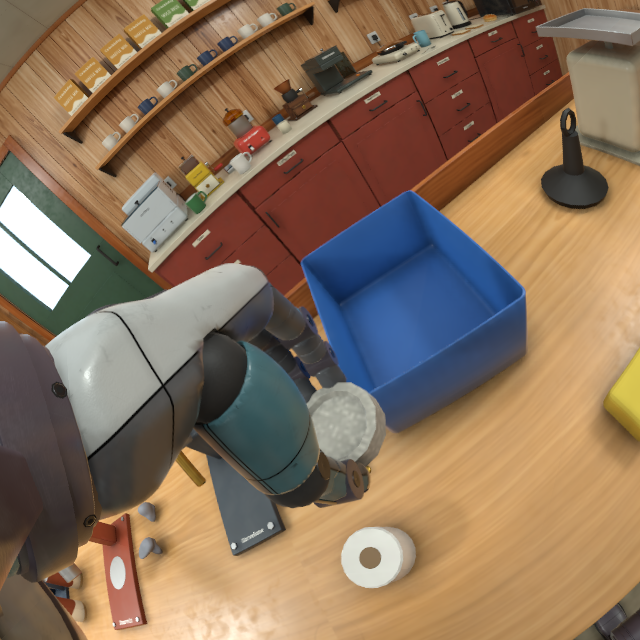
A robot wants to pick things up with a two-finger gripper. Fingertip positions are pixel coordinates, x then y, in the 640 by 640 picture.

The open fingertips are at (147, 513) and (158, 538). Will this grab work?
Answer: No

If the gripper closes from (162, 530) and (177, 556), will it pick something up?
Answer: No

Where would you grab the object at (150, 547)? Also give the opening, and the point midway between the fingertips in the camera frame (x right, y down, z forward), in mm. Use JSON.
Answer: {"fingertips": [[150, 536], [163, 562]], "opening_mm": 71, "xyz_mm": [-304, 426, 442]}

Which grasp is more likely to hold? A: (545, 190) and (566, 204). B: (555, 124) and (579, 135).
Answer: B

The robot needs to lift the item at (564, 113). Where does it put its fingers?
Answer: [[547, 128], [585, 131]]

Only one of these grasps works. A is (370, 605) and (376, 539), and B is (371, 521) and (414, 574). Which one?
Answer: B

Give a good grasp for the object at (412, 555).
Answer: [[375, 519], [388, 593]]

